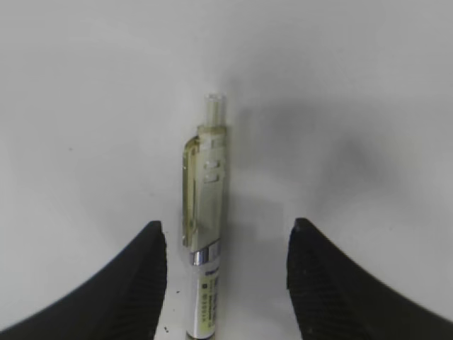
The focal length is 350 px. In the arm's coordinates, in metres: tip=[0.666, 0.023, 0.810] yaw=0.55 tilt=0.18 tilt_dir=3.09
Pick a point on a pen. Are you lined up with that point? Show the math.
Pen: at (204, 233)
Where the gripper would land: (229, 209)
Error right in the image ≈ -0.007 m
Error up in the image ≈ -0.006 m
Image right, in the arm's axes = (cos(yaw), sin(yaw)) = (cos(0.55), sin(0.55)) = (0.853, 0.523)
Image up, in the arm's axes = (-sin(yaw), cos(yaw)) = (-0.523, 0.853)
Move = error right * image right + error up * image up = -0.007 * (0.853, 0.523) + (-0.006) * (-0.523, 0.853) = (-0.003, -0.009) m
Goal = tip + move = (0.666, 0.023) + (-0.003, -0.009) = (0.663, 0.014) m
Length of the move = sqrt((-0.003)^2 + (-0.009)^2) = 0.009 m
Lined up (within 0.02 m)? 0.009 < 0.02, so yes
